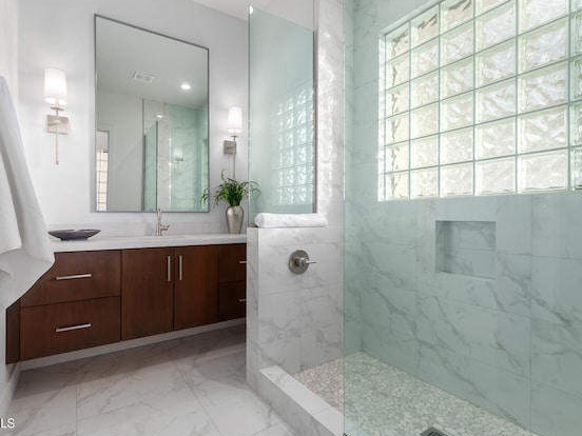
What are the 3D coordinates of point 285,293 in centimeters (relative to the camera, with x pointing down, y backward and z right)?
(45, -188, -4)

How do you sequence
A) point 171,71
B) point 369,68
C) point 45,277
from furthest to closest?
point 171,71 > point 369,68 > point 45,277

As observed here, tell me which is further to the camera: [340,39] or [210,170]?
[210,170]

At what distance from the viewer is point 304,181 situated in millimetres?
2145

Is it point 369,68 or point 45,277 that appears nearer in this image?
point 45,277

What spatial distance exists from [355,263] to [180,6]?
97.8 inches

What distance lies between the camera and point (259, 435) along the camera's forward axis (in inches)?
55.1

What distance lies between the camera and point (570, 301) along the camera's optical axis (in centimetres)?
120

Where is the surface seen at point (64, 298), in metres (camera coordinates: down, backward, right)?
(0.43, -1.63, -1.21)

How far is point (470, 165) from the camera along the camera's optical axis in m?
1.43

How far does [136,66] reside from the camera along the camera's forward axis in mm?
2370

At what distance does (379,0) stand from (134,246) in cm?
206

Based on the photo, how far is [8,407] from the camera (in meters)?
1.51

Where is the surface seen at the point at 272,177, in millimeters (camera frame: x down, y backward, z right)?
(-284, -2200, -133)

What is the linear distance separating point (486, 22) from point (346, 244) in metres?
1.29

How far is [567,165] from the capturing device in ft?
3.93

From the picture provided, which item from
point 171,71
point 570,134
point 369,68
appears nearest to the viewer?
point 570,134

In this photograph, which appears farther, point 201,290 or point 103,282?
point 201,290

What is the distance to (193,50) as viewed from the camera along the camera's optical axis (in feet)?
8.58

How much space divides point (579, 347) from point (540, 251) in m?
0.36

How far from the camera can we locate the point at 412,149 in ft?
5.42

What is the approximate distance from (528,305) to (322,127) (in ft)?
4.77

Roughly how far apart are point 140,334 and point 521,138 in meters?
2.16
